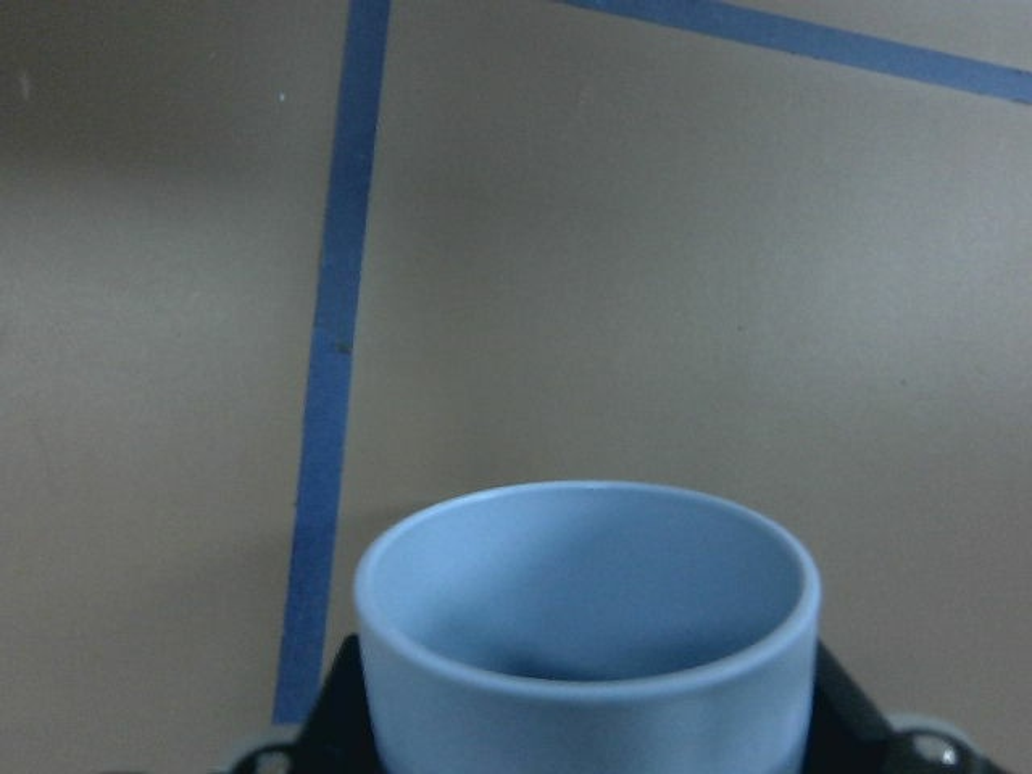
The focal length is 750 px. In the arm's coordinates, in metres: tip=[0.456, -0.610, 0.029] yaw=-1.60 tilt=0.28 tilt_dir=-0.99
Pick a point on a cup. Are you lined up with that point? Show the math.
Cup: pixel (557, 628)
Going straight down, the gripper lands at: (575, 659)
Gap right in the image ≈ -0.003 m
Gap up in the image ≈ 0.006 m
Image right, in the arm's axes = (cos(yaw), sin(yaw)) = (cos(-1.60), sin(-1.60)) = (-0.029, -1.000)
Image up, in the arm's axes = (-sin(yaw), cos(yaw)) = (1.000, -0.029)
Move = gap right × image right + gap up × image up = -0.003 × (-0.029, -1.000) + 0.006 × (1.000, -0.029) = (0.006, 0.003) m
New position = tip + move = (0.456, -0.610) + (0.006, 0.003) = (0.462, -0.607) m
Distance to move = √(0.006² + 0.003²) = 0.007 m
Lined up (within 0.02 m)? 0.007 < 0.02, so yes
